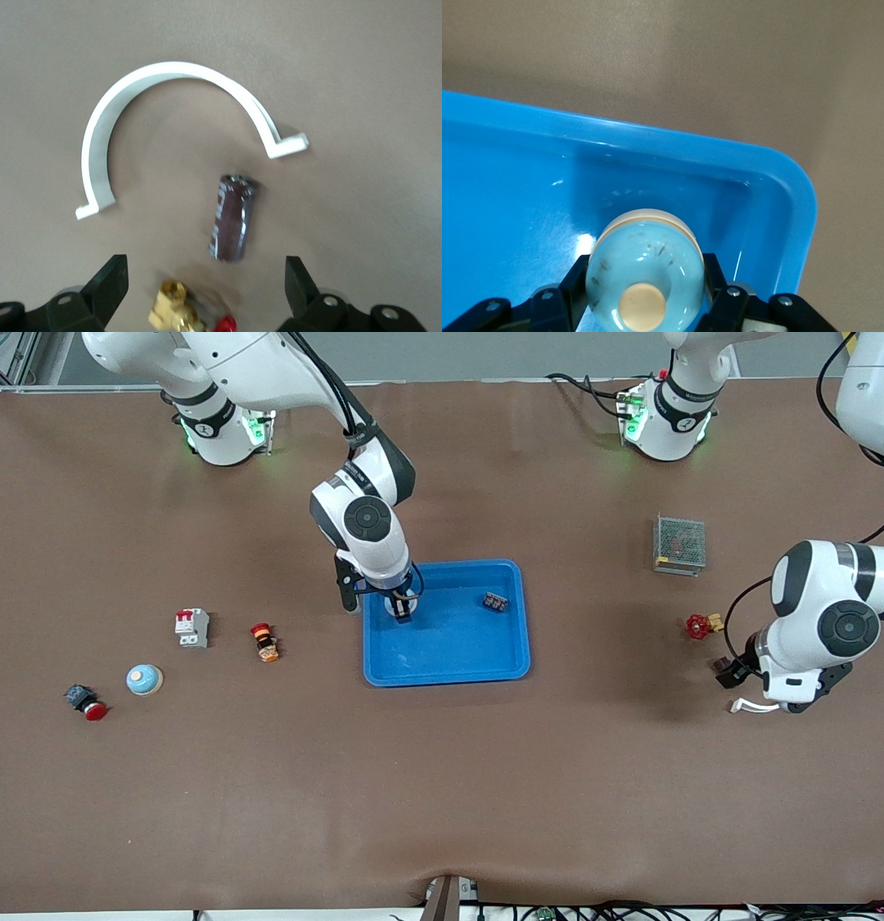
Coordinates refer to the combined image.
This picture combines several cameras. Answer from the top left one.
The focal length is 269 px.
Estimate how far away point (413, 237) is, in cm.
19.2
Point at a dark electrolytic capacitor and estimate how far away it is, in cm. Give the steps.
Position in the image: (233, 216)
Edge pixels: (224, 261), (241, 175)
Size in pixels = √((241 − 224)² + (261 − 175)²) = 88 px
True size ≈ 6.5 cm
Distance from the camera = focal length × true size ÷ size in pixels = 269 × 6.5 ÷ 88 = 19.9 cm
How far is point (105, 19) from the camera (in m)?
0.217
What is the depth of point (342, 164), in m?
0.195
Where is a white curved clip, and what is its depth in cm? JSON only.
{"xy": [133, 86], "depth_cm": 20.3}
